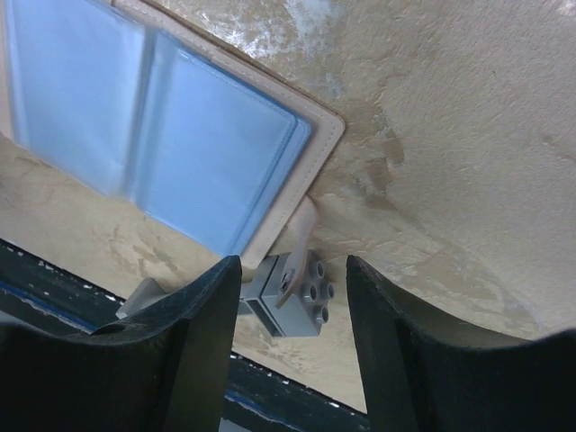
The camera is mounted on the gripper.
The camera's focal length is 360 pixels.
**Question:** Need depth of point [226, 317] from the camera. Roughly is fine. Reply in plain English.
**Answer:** The camera sees point [226, 317] at a depth of 5 inches.

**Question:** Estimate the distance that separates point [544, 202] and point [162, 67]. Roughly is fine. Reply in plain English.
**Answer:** The distance from point [544, 202] to point [162, 67] is 6 inches.

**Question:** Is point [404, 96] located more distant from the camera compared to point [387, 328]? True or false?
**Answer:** true

